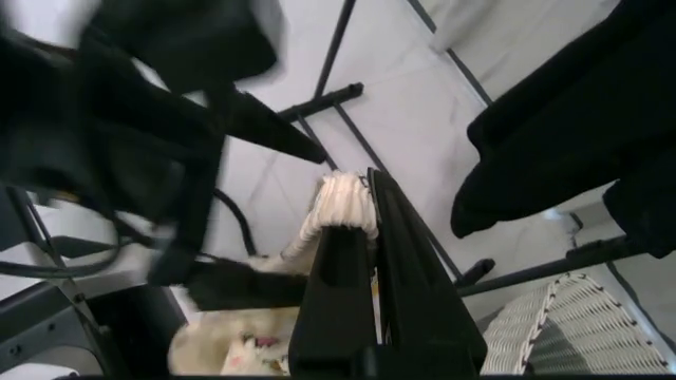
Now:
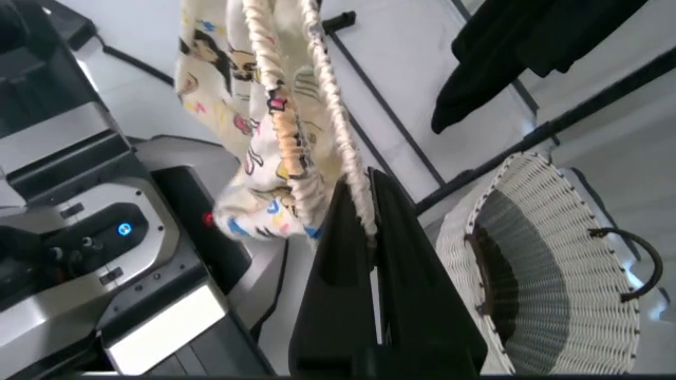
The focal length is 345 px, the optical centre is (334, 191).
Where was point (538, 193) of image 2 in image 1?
[584, 318]
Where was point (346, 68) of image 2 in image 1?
[349, 139]
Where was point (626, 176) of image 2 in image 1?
[664, 270]
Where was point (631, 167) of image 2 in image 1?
[669, 261]
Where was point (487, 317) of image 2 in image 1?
out of view
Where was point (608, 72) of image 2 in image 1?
hidden
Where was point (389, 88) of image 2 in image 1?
[397, 165]
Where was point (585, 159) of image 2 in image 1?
hidden
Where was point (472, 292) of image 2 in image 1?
out of view
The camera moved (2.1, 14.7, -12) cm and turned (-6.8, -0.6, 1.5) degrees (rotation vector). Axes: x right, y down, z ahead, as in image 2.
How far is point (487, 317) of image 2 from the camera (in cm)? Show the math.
Match in image 1: out of view, so can't triangulate
Depth ≈ 58.0 cm
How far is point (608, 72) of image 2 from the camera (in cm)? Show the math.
Match in image 1: hidden, so can't triangulate
Depth ≈ 108.8 cm
